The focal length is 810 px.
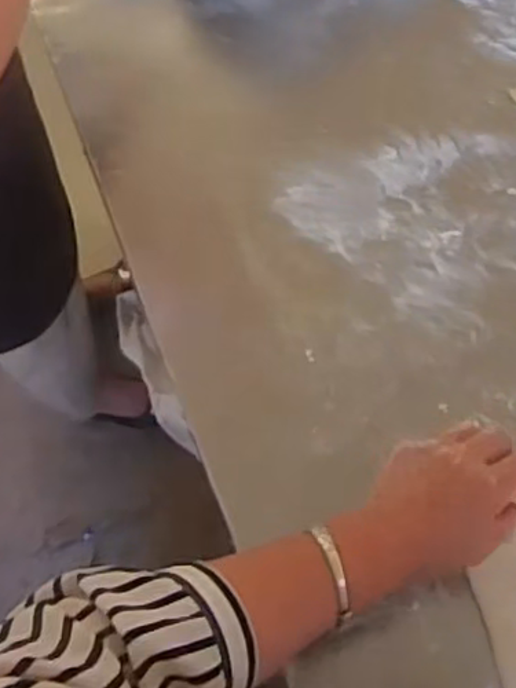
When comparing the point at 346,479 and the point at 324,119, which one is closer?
the point at 346,479

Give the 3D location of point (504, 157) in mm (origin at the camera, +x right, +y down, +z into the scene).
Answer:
(233, -177, 740)

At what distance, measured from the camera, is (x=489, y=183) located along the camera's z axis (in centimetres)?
73.2

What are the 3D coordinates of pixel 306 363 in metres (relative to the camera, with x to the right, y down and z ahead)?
(0.041, 0.016, 0.670)

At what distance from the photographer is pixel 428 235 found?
71.6 centimetres

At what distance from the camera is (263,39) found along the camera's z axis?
83.2cm

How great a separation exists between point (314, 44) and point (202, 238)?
254 mm

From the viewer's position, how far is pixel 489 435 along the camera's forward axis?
559 mm

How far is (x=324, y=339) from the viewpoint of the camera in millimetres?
680

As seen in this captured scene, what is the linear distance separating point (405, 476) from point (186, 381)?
0.21 m

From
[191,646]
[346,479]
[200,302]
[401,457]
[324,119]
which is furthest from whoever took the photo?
[324,119]

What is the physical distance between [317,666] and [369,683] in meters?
0.04

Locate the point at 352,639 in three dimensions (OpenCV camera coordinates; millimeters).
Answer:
(69, 210, 585)

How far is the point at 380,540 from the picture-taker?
53.1 centimetres

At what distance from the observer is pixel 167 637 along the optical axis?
0.44m

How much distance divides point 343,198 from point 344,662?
1.286ft

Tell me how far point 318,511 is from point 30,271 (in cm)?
58.9

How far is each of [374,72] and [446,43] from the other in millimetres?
86

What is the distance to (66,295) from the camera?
1.12 meters

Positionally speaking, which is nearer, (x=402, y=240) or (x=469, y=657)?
(x=469, y=657)

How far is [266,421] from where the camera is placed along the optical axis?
651 mm

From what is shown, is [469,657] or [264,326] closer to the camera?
[469,657]

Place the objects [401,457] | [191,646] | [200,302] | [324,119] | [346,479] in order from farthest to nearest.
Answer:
[324,119] > [200,302] > [346,479] > [401,457] > [191,646]
